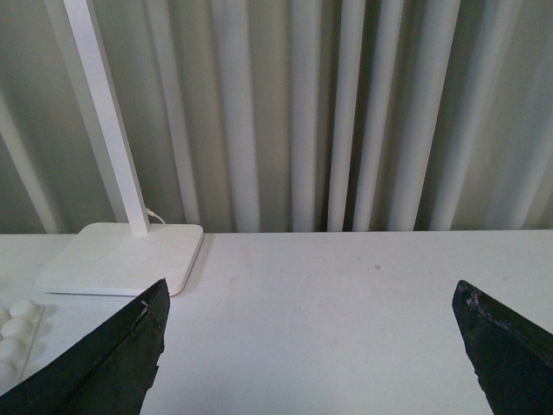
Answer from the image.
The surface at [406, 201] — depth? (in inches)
23in

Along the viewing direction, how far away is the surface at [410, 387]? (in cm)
34cm

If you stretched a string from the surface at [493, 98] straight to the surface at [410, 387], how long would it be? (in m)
0.43m

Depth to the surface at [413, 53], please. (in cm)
49cm

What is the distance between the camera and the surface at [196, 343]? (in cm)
40cm

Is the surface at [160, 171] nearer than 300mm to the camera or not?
no

